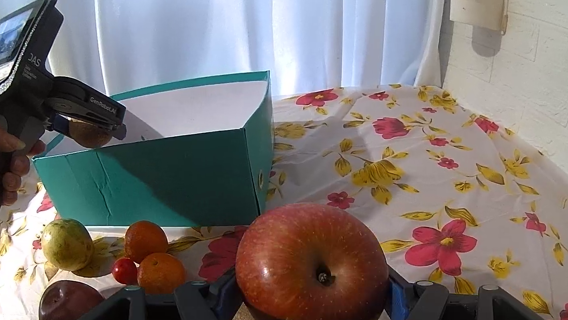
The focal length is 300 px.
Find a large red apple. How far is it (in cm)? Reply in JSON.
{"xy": [310, 271], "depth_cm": 10.0}
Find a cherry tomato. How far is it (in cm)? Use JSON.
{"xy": [124, 269], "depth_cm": 23.9}
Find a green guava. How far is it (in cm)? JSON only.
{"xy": [67, 244], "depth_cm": 22.6}
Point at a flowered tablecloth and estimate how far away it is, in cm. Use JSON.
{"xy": [446, 187], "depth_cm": 35.2}
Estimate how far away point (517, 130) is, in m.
0.45
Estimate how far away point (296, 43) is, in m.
0.53
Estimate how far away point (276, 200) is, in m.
0.34
